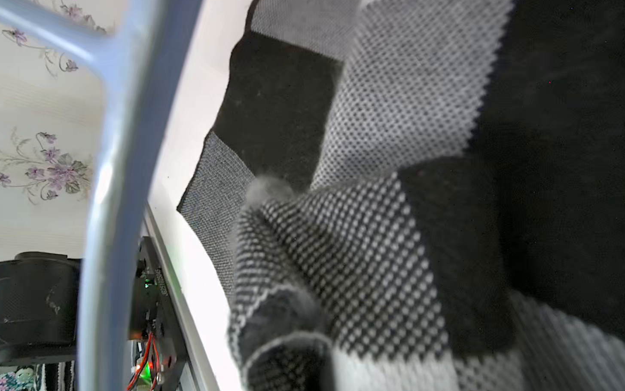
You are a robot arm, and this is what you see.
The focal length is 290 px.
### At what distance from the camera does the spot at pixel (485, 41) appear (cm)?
7.6 centimetres or so.

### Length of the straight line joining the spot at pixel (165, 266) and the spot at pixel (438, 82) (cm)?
~31.8 centimetres

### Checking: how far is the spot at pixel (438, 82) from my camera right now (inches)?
It's about 3.1 inches away.

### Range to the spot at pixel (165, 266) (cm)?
30.5 centimetres or so.

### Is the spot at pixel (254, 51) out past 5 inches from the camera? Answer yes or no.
Yes

